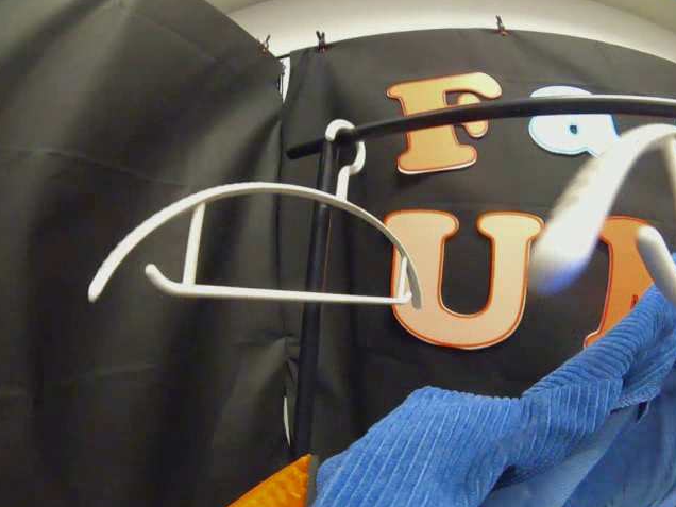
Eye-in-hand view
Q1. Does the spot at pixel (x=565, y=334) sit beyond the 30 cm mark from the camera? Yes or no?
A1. Yes

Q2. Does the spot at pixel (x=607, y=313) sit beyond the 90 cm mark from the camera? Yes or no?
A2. No

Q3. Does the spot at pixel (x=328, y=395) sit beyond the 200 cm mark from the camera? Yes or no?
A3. No

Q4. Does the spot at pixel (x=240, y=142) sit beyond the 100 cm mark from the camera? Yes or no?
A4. No

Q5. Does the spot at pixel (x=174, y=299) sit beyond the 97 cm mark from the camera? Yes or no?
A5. No

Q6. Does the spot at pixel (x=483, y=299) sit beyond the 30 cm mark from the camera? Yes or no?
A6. Yes

